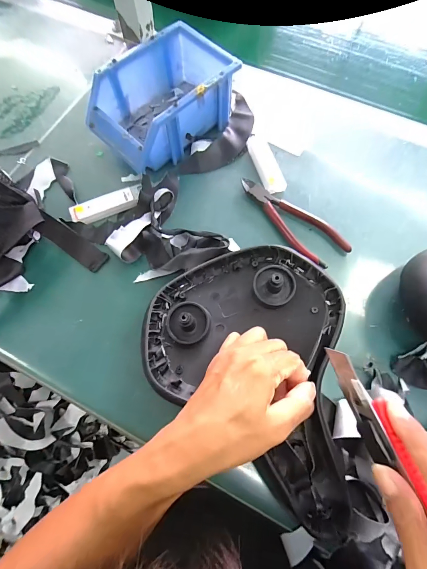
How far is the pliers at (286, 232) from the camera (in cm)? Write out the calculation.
Edge pixels: (241, 180), (350, 252)
Actual size parallel to the image plane: about 16.4 cm
Apparent size = sqrt((350 - 241)^2 + (252 - 180)^2) = 131 px
Focal length: about 300 px
Distance from the camera = focal length * actual size / apparent size = 300 * 16.4 / 131 = 37.6 cm
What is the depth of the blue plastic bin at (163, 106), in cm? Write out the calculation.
Edge pixels: (102, 141), (228, 52)
Actual size parallel to the image plane: about 20.4 cm
Apparent size = sqrt((228 - 102)^2 + (141 - 52)^2) = 154 px
Distance from the camera = focal length * actual size / apparent size = 300 * 20.4 / 154 = 39.7 cm
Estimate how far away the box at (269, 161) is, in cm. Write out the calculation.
Edge pixels: (252, 134), (279, 193)
Actual size parallel to the image plane: about 8.6 cm
Apparent size = sqrt((279 - 252)^2 + (193 - 134)^2) = 65 px
Distance from the camera = focal length * actual size / apparent size = 300 * 8.6 / 65 = 39.7 cm
